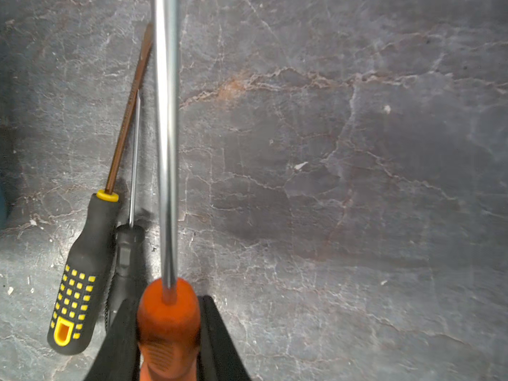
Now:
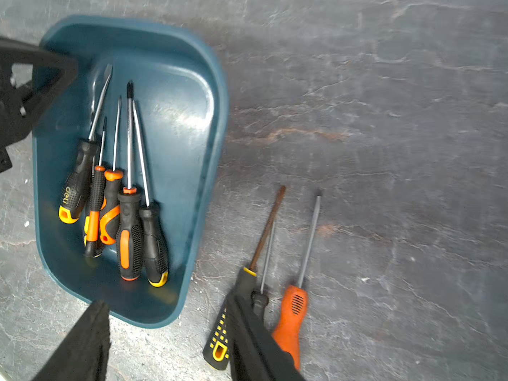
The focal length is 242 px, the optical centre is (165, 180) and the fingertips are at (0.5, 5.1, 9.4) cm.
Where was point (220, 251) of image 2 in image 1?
[66, 171]
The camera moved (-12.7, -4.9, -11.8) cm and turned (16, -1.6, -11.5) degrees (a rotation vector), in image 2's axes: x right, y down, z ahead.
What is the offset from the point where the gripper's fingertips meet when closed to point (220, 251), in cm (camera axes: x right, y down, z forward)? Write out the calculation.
Same point in image 1: (66, 171)
Lens distortion: small
With the camera's turn undone = (66, 171) rotated by (-16, 1.6, 11.5) degrees = (69, 220)
Shift in x = 69 - 220 = -151 px
Pixels from centre = 69 - 165 = -96 px
Depth = (focal length * move right - pixels from centre * move ahead) / shift = (242 * (-12.7) - (-96) * (-11.8)) / (-151) = (-3073.4 - 1132.8) / (-151) = -4206.2 / (-151) = 27.9 cm
Right of the camera ~ 6.3 cm
Down from the camera ~ 7.6 cm
Offset = (right, down, depth) - fingertips = (6.3, 7.6, 27.9) - (0.5, 5.1, 9.4) = (5.8, 2.5, 18.5) cm
Would the fingertips close on that exact spot? no
